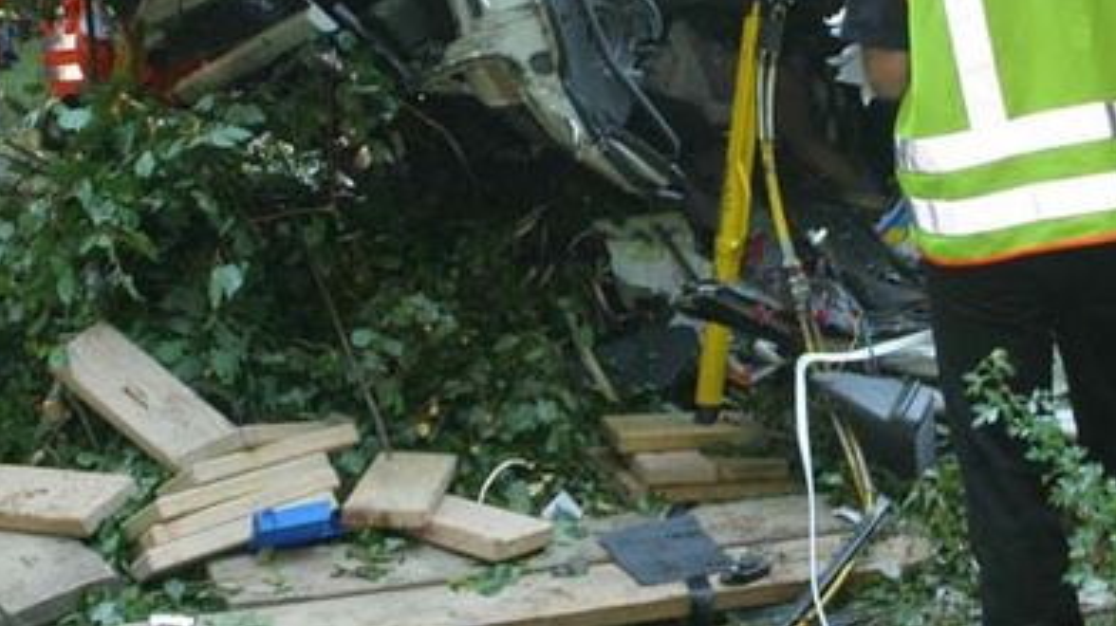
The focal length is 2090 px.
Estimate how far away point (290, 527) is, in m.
3.807
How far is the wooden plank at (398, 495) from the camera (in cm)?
393.8
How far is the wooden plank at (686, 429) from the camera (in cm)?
435.9
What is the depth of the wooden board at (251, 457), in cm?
405.1
